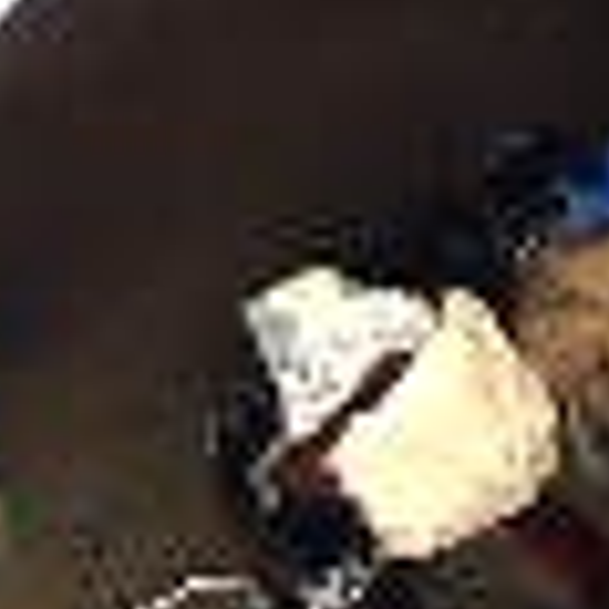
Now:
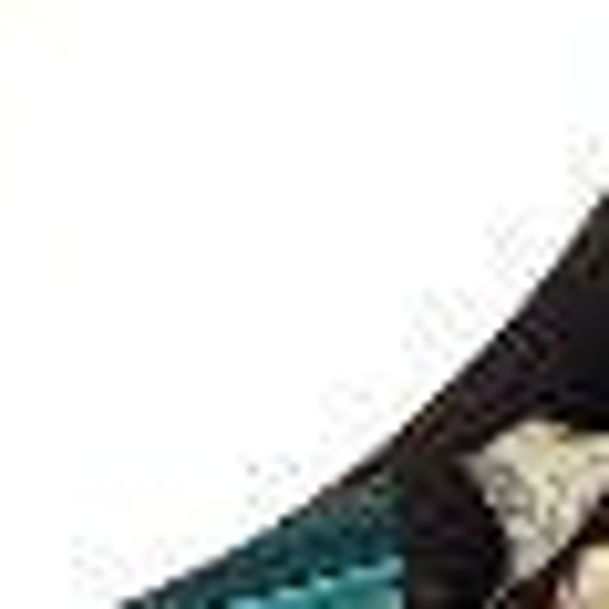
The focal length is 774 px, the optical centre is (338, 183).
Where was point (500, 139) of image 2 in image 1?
out of view
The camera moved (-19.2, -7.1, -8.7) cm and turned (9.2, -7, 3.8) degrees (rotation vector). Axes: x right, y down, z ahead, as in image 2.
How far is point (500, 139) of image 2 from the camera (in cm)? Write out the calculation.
Match in image 1: out of view, so can't triangulate
Depth by eye ≈ 36.5 cm
